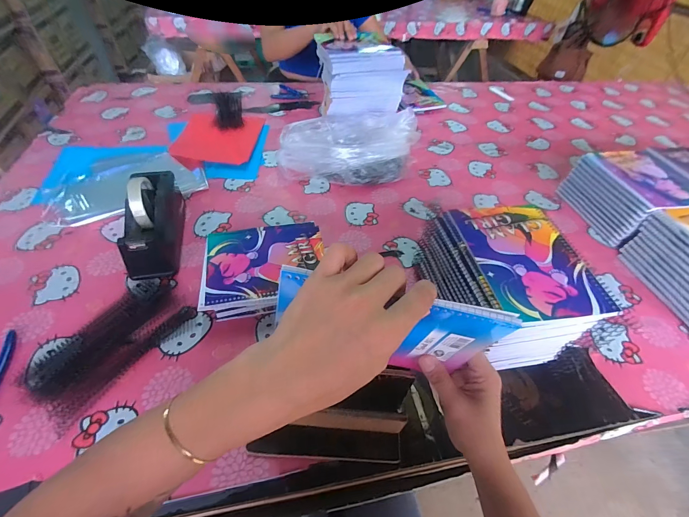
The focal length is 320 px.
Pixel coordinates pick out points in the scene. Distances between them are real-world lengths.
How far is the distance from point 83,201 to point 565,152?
1303 mm

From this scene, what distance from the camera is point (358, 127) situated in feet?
2.837

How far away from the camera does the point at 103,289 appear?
553 millimetres

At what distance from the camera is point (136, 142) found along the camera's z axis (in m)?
0.888

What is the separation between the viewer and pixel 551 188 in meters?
0.861

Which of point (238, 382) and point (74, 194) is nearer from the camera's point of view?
point (238, 382)

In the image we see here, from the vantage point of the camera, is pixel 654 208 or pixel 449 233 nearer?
pixel 449 233

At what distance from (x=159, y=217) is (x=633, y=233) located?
93.5 cm

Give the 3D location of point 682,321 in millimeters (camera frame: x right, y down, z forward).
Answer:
(627, 116, 594)

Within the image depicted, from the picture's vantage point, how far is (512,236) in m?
0.461

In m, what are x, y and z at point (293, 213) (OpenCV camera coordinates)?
(-0.114, -0.100, 0.720)

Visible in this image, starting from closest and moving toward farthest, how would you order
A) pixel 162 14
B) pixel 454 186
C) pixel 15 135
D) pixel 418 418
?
pixel 418 418, pixel 454 186, pixel 162 14, pixel 15 135

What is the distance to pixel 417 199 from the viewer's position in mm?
784

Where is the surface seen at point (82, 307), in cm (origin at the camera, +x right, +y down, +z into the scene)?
(-42.6, 8.0, 52.1)

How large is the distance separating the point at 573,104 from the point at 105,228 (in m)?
1.587

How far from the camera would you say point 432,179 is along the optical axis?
83.5cm

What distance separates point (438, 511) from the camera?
1.085 metres

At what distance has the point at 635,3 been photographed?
1471 mm

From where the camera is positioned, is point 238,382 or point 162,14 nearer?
point 238,382

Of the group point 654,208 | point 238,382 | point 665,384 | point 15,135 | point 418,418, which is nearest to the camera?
point 238,382

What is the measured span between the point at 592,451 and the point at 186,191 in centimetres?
170.8

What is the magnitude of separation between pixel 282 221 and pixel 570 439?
0.618m

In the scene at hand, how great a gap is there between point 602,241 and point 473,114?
66.1 cm
